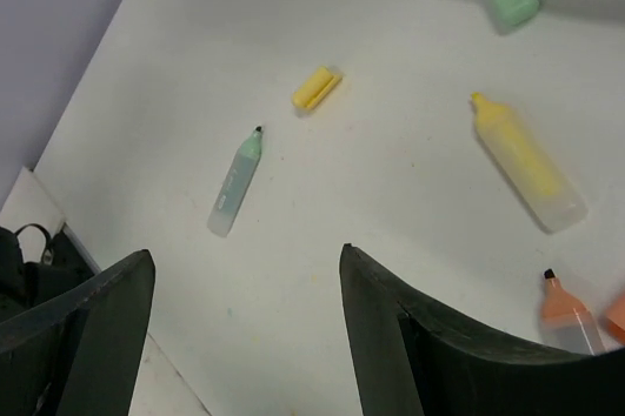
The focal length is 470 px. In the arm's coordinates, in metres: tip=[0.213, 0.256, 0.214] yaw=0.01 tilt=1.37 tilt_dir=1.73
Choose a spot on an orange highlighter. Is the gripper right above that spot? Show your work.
Orange highlighter: pixel (570, 327)
Going straight down, the gripper lands at: (443, 331)
Offset right in the image ≈ 0.068 m
Offset up in the image ≈ -0.008 m
Image right, in the arm's axes = (cos(yaw), sin(yaw)) = (cos(0.01), sin(0.01)) = (1.000, 0.010)
Image up, in the arm's axes = (-sin(yaw), cos(yaw)) = (-0.010, 1.000)
Move = offset right × image right + offset up × image up = 0.068 × (1.000, 0.010) + (-0.008) × (-0.010, 1.000) = (0.068, -0.007) m
Target = tip + move = (0.213, 0.256) + (0.068, -0.007) = (0.281, 0.249) m
Distance to move = √(0.068² + (-0.007)²) = 0.068 m
Lined up (within 0.02 m)? 0.068 ≥ 0.02, so no
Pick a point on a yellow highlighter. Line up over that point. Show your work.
Yellow highlighter: pixel (540, 183)
Going straight down, the gripper lands at: (443, 331)
Offset right in the image ≈ 0.075 m
Offset up in the image ≈ 0.072 m
Image right, in the arm's axes = (cos(yaw), sin(yaw)) = (cos(0.01), sin(0.01)) = (1.000, 0.010)
Image up, in the arm's axes = (-sin(yaw), cos(yaw)) = (-0.010, 1.000)
Move = offset right × image right + offset up × image up = 0.075 × (1.000, 0.010) + 0.072 × (-0.010, 1.000) = (0.074, 0.073) m
Target = tip + move = (0.213, 0.256) + (0.074, 0.073) = (0.287, 0.329) m
Distance to move = √(0.074² + 0.073²) = 0.104 m
Lined up already (within 0.02 m)? 0.104 ≥ 0.02, so no
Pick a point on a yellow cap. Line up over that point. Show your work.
Yellow cap: pixel (324, 80)
Going straight down, the gripper lands at: (443, 331)
Offset right in the image ≈ -0.052 m
Offset up in the image ≈ 0.203 m
Image right, in the arm's axes = (cos(yaw), sin(yaw)) = (cos(0.01), sin(0.01)) = (1.000, 0.010)
Image up, in the arm's axes = (-sin(yaw), cos(yaw)) = (-0.010, 1.000)
Move = offset right × image right + offset up × image up = -0.052 × (1.000, 0.010) + 0.203 × (-0.010, 1.000) = (-0.054, 0.202) m
Target = tip + move = (0.213, 0.256) + (-0.054, 0.202) = (0.159, 0.458) m
Distance to move = √((-0.054)² + 0.202²) = 0.209 m
Lined up already (within 0.02 m)? 0.209 ≥ 0.02, so no
